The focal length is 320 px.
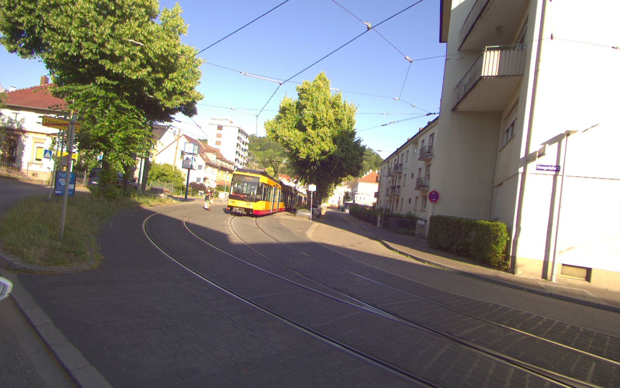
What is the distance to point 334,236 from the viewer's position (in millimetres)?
17254

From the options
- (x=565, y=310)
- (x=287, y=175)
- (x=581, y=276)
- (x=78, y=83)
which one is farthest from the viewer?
(x=287, y=175)

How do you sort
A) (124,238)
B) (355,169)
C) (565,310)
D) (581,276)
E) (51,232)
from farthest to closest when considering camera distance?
(355,169), (581,276), (124,238), (565,310), (51,232)

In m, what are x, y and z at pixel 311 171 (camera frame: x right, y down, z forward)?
(-0.03, -3.02, 32.64)

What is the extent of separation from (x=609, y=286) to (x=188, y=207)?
24531 mm

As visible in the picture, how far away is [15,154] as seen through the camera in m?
33.5

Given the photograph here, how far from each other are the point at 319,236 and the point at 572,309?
33.7 ft

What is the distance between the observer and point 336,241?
14474mm

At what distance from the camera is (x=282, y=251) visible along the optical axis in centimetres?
943

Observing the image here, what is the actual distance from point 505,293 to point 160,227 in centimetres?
1076

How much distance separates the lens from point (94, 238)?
24.6ft

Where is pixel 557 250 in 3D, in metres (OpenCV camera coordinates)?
(7.72, 1.45, 9.99)

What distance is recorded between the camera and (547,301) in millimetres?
7585

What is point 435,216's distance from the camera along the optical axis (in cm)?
1537

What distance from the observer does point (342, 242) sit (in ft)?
49.0

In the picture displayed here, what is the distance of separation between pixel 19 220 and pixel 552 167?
560 inches

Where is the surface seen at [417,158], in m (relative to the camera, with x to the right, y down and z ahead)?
(11.64, -4.65, 35.10)

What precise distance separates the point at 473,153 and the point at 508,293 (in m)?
9.54

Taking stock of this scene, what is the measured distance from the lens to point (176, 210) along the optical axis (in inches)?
797

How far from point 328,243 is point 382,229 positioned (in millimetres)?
16006

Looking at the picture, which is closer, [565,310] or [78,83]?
[565,310]

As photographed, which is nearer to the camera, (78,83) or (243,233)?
(243,233)

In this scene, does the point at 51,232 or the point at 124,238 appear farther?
the point at 124,238
